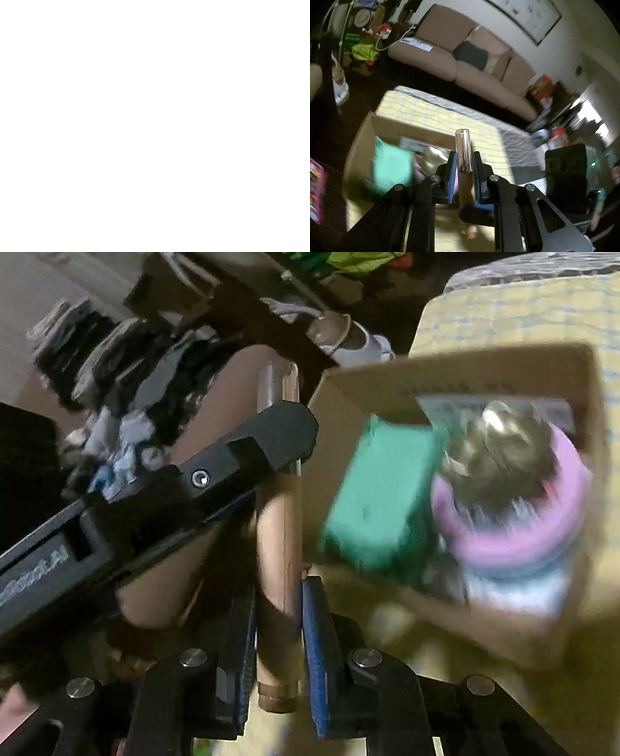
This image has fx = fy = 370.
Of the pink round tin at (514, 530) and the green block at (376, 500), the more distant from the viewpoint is the green block.
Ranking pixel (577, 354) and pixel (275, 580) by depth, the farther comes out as pixel (577, 354).
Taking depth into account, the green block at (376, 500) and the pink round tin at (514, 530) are 109 mm apart.
